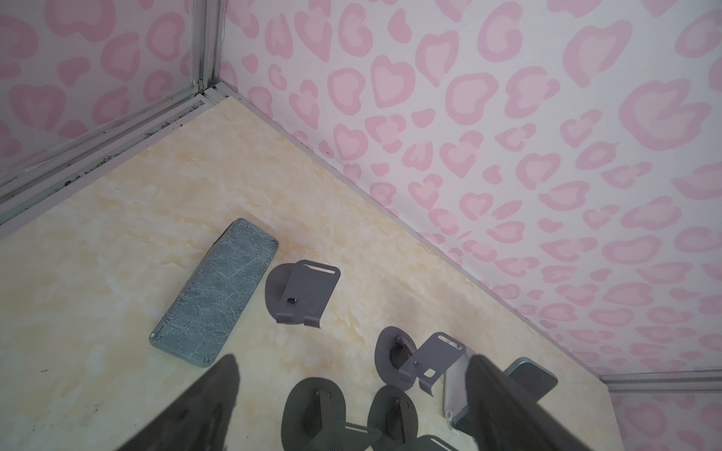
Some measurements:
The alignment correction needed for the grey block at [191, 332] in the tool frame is 0.17 meters left and 0.12 meters down.
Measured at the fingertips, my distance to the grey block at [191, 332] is 0.24 meters.
